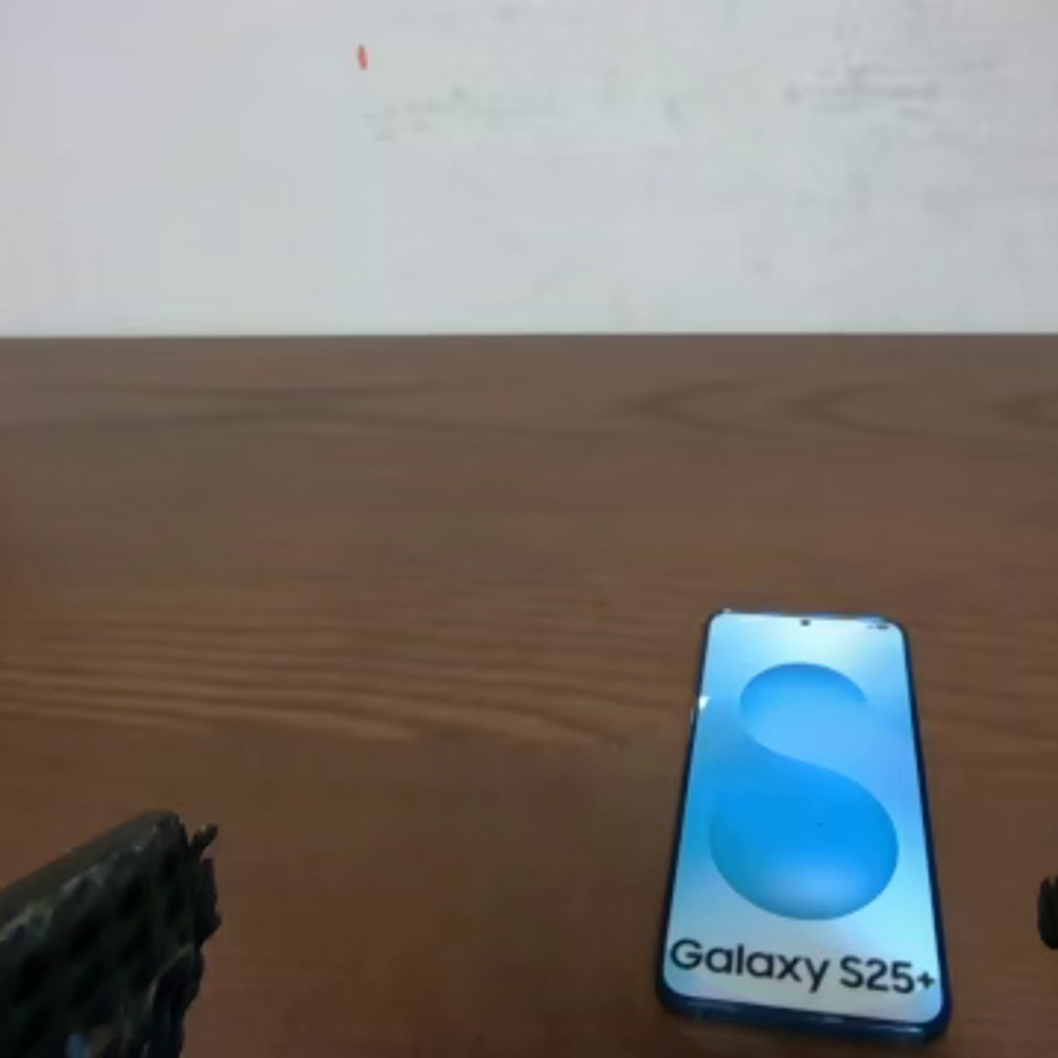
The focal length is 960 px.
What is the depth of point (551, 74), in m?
0.53
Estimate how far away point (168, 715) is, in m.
0.34
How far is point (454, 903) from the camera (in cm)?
27.5
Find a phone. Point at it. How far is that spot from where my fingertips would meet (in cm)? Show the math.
Where the fingertips would meet: pixel (615, 868), depth ≈ 9.5 cm
Phone: pixel (803, 909), depth ≈ 26.0 cm
Forward = object depth - fingertip depth = 26.0 - 9.5 = 16.5 cm
Right of the fingertips ≈ 5.0 cm
Down from the fingertips ≈ 7.0 cm
Straight-line distance = sqrt(forward^2 + right^2 + down^2) = sqrt(16.5^2 + 5.0^2 + 7.0^2) = 18.6 cm
